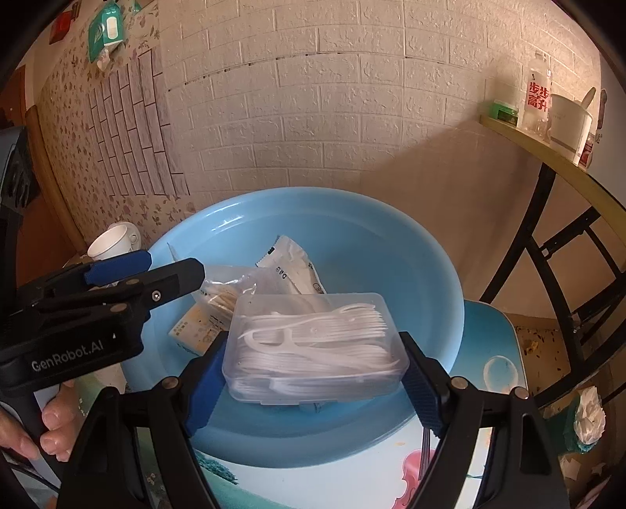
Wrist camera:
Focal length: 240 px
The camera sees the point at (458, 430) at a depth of 1.9 in.
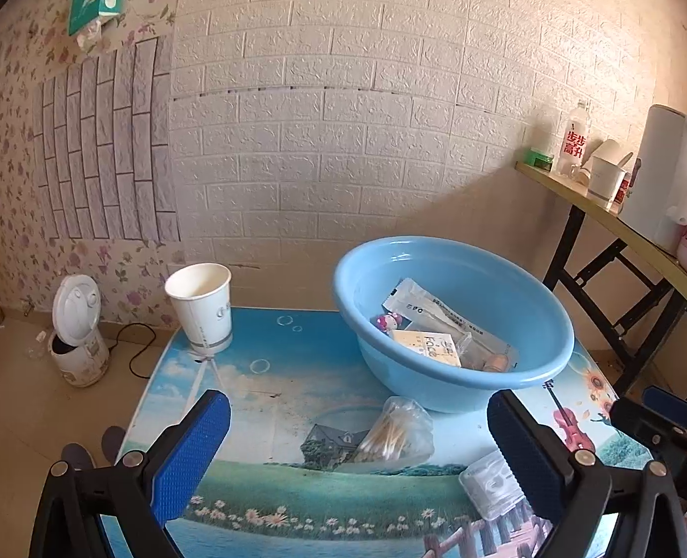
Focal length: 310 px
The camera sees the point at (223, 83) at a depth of 23.2 in.
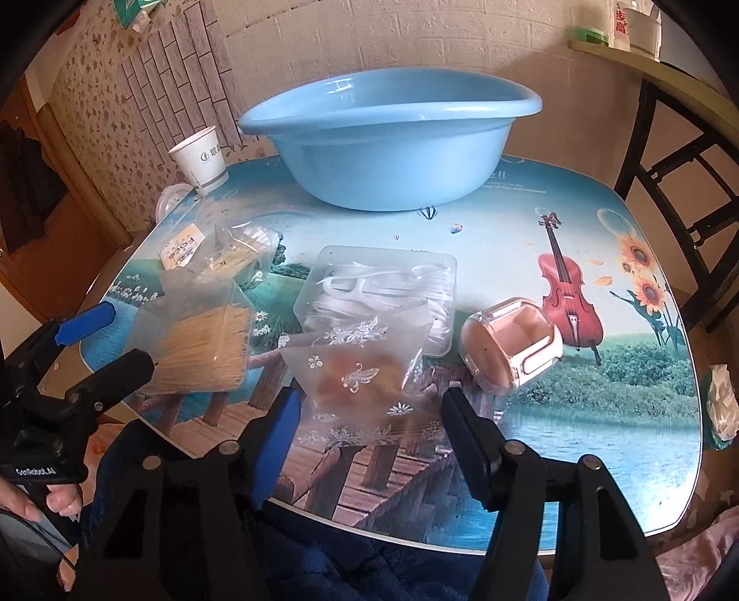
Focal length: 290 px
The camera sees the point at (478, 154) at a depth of 6.3 in.
